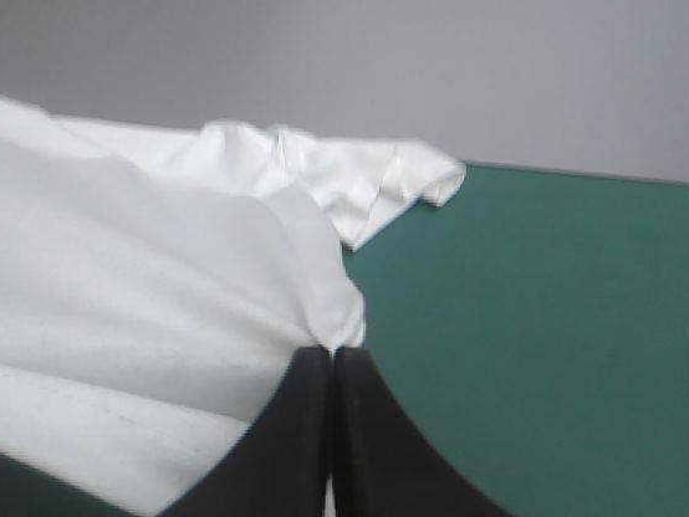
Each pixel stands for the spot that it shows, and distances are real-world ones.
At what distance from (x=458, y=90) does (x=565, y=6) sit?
4.37 inches

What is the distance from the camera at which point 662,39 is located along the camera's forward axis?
20.76 inches

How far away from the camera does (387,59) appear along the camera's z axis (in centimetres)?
54.6

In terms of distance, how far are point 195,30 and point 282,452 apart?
1.766ft

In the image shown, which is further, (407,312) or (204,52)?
(204,52)

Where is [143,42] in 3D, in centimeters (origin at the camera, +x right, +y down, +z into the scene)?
(-18.2, -19.6, 54.6)

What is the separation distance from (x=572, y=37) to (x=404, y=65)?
0.475 ft

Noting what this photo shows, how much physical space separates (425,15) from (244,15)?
0.535 ft

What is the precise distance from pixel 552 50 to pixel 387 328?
300 mm

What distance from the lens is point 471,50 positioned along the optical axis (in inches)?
21.34

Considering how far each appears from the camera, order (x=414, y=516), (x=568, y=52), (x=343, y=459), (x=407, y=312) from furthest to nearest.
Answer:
(x=568, y=52)
(x=407, y=312)
(x=343, y=459)
(x=414, y=516)

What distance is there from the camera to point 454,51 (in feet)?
1.781

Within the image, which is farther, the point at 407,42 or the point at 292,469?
the point at 407,42

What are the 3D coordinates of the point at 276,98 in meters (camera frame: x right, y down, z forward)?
(-0.060, -0.142, 0.540)

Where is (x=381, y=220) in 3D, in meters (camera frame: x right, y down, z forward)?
(0.028, -0.029, 0.473)

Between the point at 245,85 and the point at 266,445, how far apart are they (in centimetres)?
49.7

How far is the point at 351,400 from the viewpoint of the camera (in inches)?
3.80

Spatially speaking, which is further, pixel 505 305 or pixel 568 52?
pixel 568 52

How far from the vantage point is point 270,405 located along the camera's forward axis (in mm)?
95

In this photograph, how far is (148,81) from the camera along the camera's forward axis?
534mm

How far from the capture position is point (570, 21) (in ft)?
1.743

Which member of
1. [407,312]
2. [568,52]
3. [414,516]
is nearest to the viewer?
[414,516]

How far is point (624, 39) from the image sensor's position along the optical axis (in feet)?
1.741
